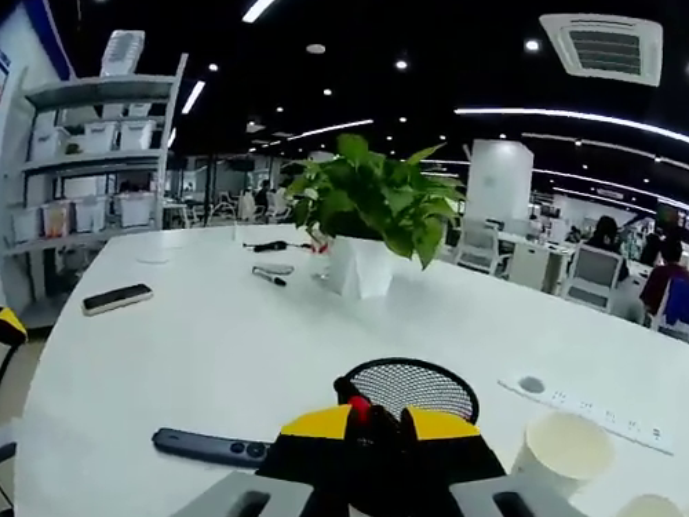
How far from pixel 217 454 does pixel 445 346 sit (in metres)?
0.338

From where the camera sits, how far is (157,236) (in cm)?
62.7

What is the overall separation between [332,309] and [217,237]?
0.398m

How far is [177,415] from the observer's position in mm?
220

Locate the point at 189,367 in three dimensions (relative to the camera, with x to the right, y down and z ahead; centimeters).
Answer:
(-18.3, 12.2, 28.6)

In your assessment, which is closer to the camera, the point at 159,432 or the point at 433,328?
the point at 159,432

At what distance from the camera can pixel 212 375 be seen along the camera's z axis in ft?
0.931

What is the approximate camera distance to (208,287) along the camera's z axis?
0.457 m

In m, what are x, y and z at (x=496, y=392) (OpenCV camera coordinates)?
(0.197, 0.174, 0.312)

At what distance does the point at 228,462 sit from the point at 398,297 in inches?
16.20

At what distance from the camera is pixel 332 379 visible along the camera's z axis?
313 millimetres

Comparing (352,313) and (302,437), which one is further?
(352,313)

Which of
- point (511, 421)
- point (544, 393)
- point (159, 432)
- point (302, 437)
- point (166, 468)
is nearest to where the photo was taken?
point (302, 437)

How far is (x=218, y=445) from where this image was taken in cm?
19.2

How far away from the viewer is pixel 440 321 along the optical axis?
1.526 feet

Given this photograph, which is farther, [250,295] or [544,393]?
[250,295]

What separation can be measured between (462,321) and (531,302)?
0.901 ft

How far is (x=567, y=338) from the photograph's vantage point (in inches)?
17.76

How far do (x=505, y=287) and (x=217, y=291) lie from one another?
65.7 cm

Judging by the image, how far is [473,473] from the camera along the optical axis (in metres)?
0.055

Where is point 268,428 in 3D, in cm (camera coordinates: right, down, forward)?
(-7.6, 15.9, 23.5)

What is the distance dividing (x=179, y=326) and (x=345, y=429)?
13.89 inches

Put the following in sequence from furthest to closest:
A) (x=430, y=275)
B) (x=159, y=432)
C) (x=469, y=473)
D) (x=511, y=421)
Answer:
1. (x=430, y=275)
2. (x=511, y=421)
3. (x=159, y=432)
4. (x=469, y=473)
